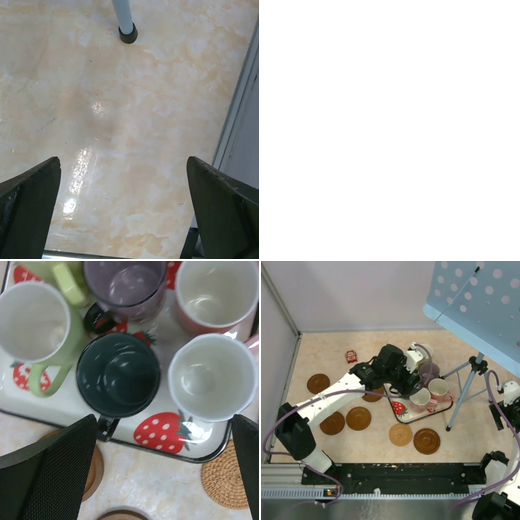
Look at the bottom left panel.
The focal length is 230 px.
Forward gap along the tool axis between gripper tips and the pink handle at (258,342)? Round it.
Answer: It's 11 cm.
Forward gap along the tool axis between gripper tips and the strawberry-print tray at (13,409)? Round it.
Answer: It's 12 cm.
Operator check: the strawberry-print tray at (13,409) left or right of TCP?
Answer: Hmm, left.
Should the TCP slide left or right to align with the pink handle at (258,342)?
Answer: That's right.
